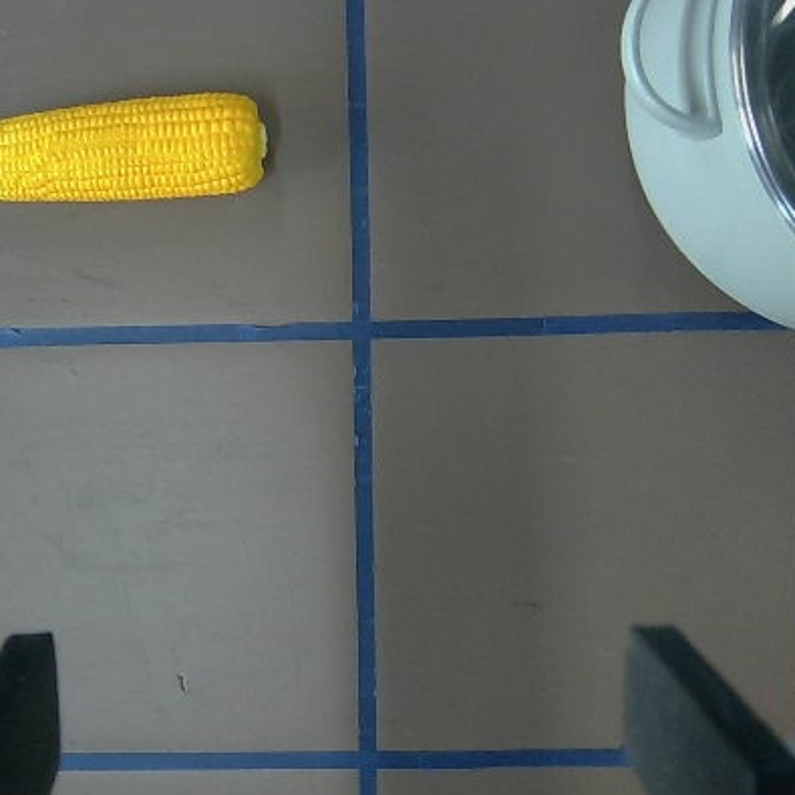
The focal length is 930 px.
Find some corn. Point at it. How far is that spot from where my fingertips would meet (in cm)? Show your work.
Where the fingertips would meet: pixel (332, 651), depth ≈ 16.0 cm
Corn: pixel (164, 147), depth ≈ 46.1 cm
Ahead = object depth − fingertip depth = 46.1 − 16.0 = 30.1 cm
Right of the fingertips ≈ -6.1 cm
Down from the fingertips ≈ -14.0 cm
Total distance = √(ahead² + right² + down²) = √(30.1² + (-6.1)² + (-14.0)²) = 33.8 cm
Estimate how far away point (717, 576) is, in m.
0.501
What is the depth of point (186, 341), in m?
0.509
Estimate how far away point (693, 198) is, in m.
0.423
